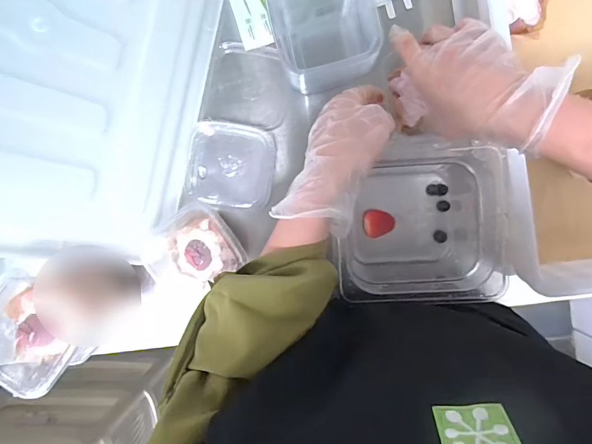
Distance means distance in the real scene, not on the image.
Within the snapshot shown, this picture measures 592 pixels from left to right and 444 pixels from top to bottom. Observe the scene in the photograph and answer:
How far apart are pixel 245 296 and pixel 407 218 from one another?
0.278 m

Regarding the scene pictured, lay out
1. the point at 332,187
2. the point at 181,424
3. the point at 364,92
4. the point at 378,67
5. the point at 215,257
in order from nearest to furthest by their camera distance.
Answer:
the point at 181,424
the point at 332,187
the point at 364,92
the point at 378,67
the point at 215,257

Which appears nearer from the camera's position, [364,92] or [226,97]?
[364,92]

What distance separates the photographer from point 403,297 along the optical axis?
39.8 centimetres

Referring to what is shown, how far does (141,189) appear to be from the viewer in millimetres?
446

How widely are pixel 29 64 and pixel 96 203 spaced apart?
0.144m

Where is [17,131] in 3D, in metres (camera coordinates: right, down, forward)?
(-0.263, -0.085, 0.369)

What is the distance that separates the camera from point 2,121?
14.17 inches

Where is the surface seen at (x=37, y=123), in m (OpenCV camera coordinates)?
(-0.249, -0.095, 0.376)

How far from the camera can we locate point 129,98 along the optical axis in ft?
1.390

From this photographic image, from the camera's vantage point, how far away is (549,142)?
29.1 cm

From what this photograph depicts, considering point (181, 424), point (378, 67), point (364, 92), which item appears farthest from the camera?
point (378, 67)

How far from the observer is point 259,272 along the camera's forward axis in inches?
11.58

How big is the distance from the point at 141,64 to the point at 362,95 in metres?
0.245

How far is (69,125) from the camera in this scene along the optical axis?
391 mm

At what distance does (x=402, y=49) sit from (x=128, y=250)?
367mm

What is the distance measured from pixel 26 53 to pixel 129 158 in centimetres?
12.8

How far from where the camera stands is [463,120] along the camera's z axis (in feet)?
1.095

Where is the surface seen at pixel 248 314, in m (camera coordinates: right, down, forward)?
(-0.033, 0.064, 0.272)

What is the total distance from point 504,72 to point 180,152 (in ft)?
1.134

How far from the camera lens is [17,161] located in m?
0.376

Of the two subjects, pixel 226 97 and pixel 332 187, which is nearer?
pixel 332 187

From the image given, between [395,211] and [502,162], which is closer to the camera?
[502,162]
